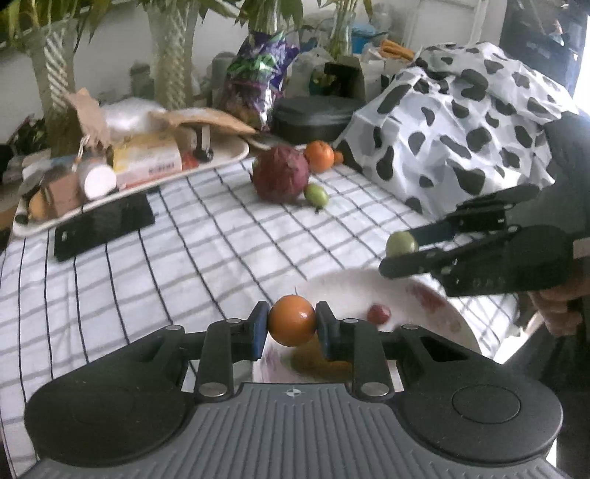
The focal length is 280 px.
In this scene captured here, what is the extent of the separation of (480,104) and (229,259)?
63.8cm

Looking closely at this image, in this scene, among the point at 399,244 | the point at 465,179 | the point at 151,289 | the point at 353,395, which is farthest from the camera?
the point at 465,179

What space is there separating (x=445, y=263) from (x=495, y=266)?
3.7 centimetres

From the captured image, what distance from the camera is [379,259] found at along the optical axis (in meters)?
0.316

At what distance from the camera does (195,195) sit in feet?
1.205

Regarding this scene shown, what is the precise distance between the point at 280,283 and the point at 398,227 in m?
0.192

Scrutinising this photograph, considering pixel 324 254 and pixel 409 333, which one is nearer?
pixel 409 333

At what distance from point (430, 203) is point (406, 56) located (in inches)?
23.61

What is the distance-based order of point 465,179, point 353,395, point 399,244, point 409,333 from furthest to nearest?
point 465,179 → point 399,244 → point 409,333 → point 353,395

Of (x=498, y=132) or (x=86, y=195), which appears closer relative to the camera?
(x=86, y=195)

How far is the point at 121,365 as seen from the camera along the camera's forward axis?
0.063m

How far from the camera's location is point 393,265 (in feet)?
0.627

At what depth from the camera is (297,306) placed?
0.453 ft

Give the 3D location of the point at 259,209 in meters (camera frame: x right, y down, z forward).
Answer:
(-0.043, -0.047, 0.357)

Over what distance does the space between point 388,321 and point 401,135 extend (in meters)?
0.329

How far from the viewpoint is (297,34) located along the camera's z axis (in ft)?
2.943

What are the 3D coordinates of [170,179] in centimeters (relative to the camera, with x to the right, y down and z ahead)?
(-18.6, -9.9, 38.1)

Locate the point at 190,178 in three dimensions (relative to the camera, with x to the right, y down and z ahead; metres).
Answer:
(-0.157, -0.102, 0.392)

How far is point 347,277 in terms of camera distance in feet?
0.837

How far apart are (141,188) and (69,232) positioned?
0.122 metres

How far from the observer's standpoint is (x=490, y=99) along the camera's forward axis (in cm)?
45.9

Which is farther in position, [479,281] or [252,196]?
[252,196]

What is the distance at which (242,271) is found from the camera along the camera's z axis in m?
0.282
